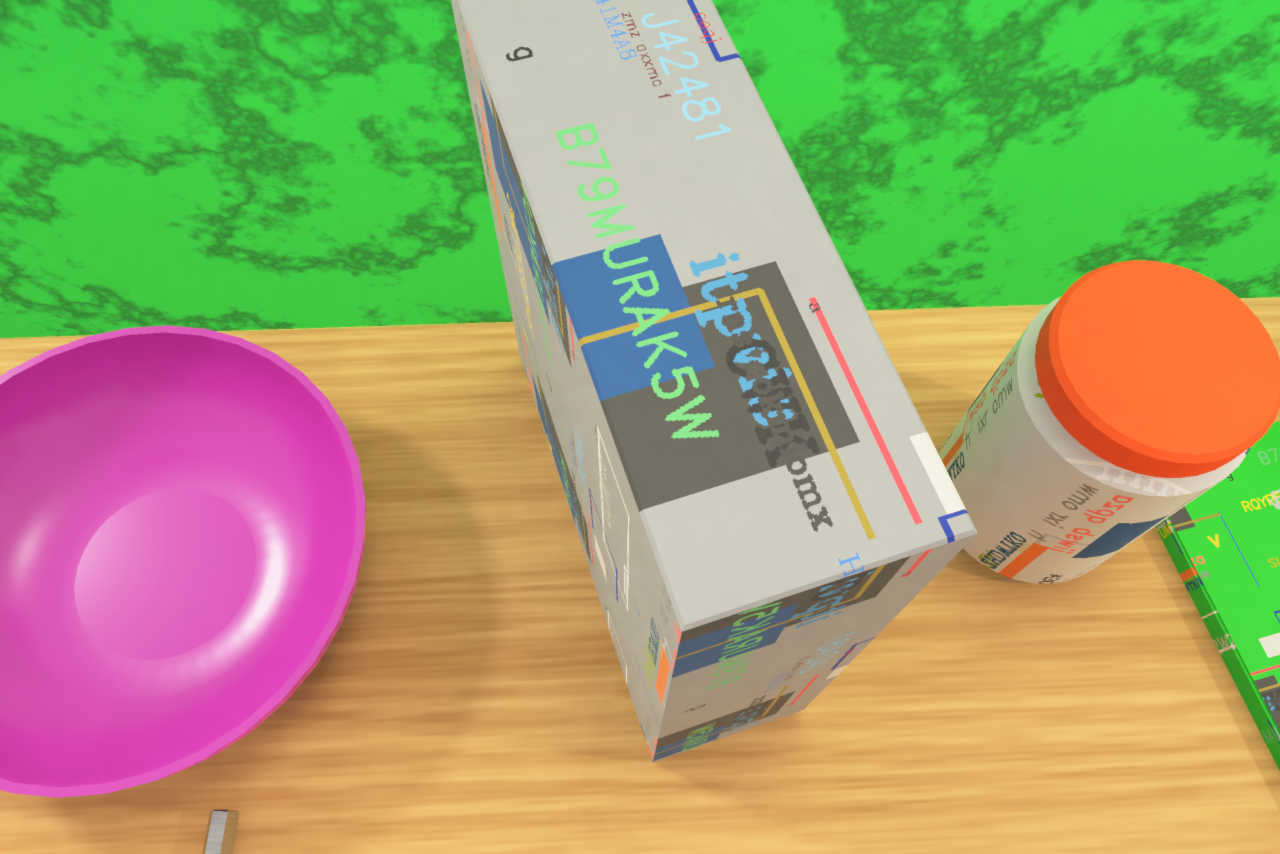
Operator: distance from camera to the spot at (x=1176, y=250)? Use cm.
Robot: 79.1 cm.
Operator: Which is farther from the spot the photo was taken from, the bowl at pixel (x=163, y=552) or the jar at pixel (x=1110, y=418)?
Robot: The bowl.
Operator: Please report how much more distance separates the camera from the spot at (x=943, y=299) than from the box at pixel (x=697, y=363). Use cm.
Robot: 64.4 cm.
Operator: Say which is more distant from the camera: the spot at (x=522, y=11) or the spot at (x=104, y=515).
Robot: The spot at (x=104, y=515).
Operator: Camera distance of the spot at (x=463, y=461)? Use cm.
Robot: 40.3 cm.
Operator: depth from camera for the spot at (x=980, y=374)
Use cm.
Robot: 42.3 cm.
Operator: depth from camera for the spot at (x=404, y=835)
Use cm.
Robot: 34.4 cm.
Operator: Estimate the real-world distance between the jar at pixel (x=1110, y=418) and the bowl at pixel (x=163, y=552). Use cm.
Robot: 33.1 cm.
